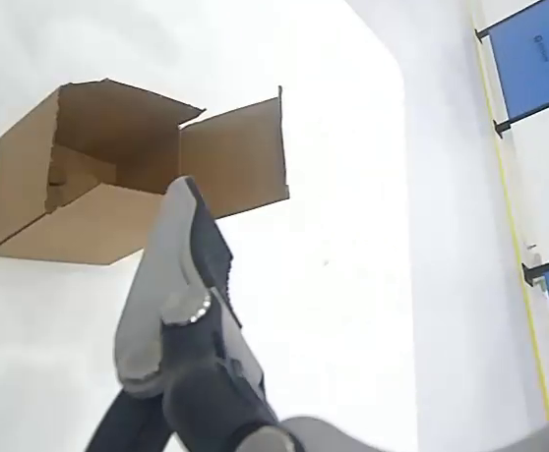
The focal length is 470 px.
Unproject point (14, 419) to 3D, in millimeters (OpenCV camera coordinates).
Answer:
(-147, 111, 340)

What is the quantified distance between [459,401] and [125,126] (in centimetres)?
223.2

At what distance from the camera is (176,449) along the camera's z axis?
1.321ft

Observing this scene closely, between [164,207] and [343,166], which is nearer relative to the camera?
[164,207]

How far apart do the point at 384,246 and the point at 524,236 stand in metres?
3.235

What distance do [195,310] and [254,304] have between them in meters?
0.413

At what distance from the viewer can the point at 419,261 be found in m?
2.299

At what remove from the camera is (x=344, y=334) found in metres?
0.577

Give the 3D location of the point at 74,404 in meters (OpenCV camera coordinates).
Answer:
(-0.122, 0.113, 0.365)

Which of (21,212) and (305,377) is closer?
(21,212)

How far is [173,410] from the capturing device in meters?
0.079

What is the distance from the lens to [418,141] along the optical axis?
108.39 inches

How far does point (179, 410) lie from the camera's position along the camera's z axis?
0.256 feet

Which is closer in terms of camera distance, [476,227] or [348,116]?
[348,116]

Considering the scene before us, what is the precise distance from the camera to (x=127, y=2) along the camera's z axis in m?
0.489

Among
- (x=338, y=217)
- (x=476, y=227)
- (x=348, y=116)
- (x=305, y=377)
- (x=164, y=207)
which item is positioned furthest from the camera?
(x=476, y=227)

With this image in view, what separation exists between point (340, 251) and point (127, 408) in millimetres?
544

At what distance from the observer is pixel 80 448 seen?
14.14 inches

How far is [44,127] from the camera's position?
0.324 meters

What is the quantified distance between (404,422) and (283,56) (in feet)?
1.668

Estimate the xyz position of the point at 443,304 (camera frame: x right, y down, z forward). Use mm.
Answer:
(866, 416, 2349)

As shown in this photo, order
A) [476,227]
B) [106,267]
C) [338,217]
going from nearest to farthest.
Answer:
[106,267] < [338,217] < [476,227]

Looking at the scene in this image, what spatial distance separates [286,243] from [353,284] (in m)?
0.120
